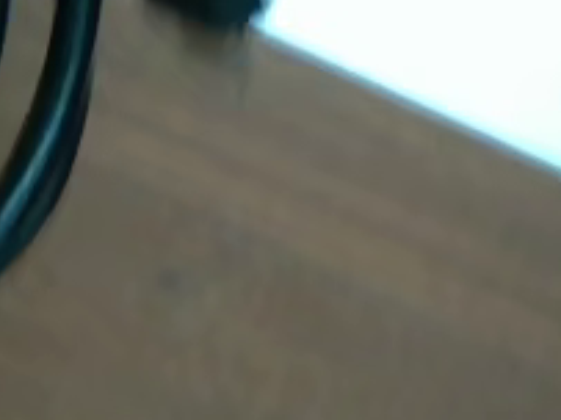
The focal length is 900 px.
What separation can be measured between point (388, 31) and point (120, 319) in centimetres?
24.8

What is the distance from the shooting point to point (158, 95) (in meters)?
0.555

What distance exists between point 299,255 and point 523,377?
0.144 m

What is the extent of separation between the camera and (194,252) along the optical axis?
0.502 meters

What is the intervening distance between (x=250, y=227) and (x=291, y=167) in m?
0.053

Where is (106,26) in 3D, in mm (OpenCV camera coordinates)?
(-112, -119, 573)

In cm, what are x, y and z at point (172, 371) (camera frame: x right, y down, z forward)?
(-5.5, 8.2, 46.1)

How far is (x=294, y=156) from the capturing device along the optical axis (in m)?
0.555

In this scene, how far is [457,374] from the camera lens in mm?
502

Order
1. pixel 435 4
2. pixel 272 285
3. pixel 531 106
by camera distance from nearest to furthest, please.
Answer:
pixel 272 285 < pixel 435 4 < pixel 531 106

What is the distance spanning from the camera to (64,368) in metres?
0.448

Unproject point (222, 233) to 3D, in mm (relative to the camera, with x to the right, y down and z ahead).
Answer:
(-33, 13, 513)

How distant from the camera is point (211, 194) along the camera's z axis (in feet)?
1.723

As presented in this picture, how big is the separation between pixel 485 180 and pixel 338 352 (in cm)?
16.8

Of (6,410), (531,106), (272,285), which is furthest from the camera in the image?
(531,106)

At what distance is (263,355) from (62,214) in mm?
134

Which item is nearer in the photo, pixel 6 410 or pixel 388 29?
pixel 6 410

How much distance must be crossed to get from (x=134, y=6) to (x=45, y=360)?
0.252m

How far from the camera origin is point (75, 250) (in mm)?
485

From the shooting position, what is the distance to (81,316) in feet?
1.524

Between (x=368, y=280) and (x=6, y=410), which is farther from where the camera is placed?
(x=368, y=280)

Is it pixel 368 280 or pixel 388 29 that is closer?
pixel 368 280

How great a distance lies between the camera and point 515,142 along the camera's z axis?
23.74 inches
